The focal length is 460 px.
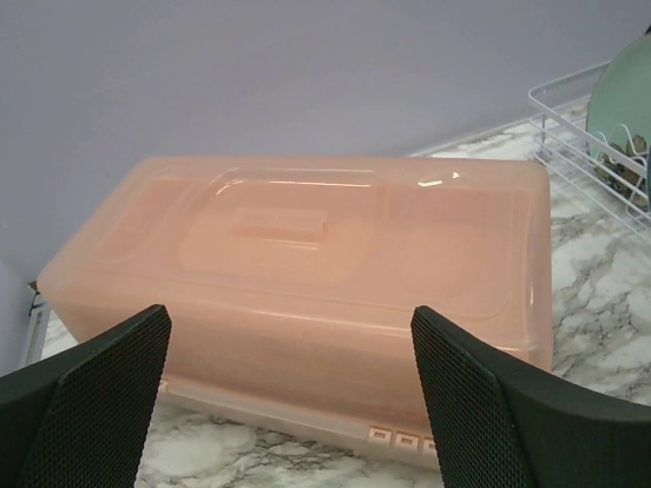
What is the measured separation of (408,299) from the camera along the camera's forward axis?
0.298 metres

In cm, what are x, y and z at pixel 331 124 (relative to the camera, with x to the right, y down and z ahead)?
(0.9, -18.1, 70.6)

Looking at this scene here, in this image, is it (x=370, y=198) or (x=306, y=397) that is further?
(x=370, y=198)

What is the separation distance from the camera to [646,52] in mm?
547

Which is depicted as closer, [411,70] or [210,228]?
[210,228]

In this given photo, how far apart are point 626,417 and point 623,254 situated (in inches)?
22.75

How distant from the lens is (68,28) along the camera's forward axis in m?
0.536

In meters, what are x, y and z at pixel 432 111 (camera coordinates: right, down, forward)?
(0.167, -0.208, 0.737)

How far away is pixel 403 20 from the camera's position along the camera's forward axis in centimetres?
63.4

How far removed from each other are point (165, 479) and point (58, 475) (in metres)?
0.436

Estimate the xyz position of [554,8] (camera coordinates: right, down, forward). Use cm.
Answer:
(33.1, -34.0, 68.3)

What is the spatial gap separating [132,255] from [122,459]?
0.302 meters

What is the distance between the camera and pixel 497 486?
84 millimetres

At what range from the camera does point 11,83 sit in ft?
1.821

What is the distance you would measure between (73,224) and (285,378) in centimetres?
52.2

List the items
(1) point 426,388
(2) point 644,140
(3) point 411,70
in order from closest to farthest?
1. (1) point 426,388
2. (2) point 644,140
3. (3) point 411,70

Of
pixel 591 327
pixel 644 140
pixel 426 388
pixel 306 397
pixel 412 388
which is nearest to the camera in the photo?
pixel 426 388

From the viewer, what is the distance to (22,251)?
0.704m

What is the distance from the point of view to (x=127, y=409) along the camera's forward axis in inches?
4.47

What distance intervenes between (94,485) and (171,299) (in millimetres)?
257

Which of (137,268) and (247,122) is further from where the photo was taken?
(247,122)

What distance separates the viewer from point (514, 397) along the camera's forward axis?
0.078 metres

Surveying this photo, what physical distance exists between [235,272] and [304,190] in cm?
10.0
